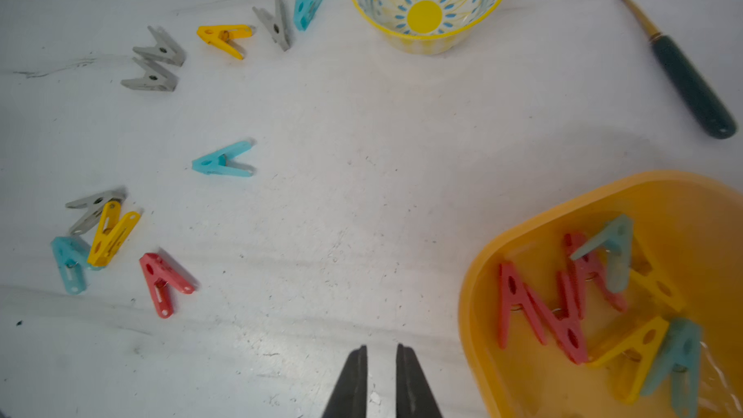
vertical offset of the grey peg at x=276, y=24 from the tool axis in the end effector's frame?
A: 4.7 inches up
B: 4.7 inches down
A
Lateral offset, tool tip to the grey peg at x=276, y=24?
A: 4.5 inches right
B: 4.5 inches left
B
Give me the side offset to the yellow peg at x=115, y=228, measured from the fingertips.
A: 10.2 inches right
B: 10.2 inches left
B
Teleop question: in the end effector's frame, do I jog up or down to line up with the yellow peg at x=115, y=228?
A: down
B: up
A
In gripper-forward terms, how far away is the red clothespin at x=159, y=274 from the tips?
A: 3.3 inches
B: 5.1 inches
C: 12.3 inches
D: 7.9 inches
B
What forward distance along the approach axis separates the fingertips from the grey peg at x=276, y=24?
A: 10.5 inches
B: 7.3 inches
A
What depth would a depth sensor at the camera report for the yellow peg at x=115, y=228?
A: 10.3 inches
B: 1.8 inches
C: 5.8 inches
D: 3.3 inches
A
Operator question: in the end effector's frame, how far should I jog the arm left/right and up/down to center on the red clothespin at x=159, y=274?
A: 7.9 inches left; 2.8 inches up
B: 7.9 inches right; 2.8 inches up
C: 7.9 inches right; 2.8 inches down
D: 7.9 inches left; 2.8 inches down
D
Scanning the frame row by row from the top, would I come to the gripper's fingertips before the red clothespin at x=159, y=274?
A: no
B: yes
A
